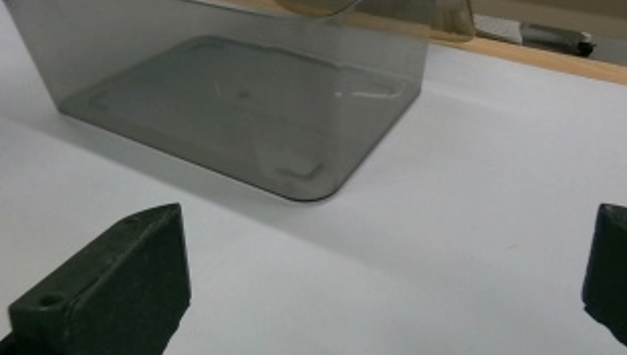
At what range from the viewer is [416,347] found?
0.168 metres

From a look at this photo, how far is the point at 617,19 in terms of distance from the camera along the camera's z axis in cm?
115.1

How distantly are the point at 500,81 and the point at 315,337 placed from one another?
0.862 ft

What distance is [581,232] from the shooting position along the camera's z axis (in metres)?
0.211

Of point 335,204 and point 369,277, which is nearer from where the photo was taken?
point 369,277

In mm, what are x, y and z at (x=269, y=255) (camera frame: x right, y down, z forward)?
(-21, 37, 209)

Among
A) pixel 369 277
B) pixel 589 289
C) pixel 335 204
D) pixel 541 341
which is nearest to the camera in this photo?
pixel 589 289

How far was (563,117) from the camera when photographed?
0.974 ft

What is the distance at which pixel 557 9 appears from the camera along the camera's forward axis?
1224 millimetres

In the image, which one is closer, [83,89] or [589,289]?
[589,289]

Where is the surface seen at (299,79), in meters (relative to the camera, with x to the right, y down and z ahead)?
(-0.006, -0.042, 0.193)

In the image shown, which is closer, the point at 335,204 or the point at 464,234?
the point at 464,234

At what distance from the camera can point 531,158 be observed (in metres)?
0.261

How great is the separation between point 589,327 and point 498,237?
0.057 metres

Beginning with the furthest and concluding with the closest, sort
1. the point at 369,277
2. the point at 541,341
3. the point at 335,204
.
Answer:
the point at 335,204, the point at 369,277, the point at 541,341

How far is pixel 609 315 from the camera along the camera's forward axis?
0.266 feet

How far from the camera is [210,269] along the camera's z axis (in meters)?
0.204

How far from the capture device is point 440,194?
0.238 meters

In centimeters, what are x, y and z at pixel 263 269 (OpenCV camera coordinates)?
(-2.3, 4.2, 20.3)

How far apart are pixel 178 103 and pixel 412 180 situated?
0.135 meters

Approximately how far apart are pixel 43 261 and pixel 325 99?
151 mm

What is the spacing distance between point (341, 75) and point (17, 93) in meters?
0.274
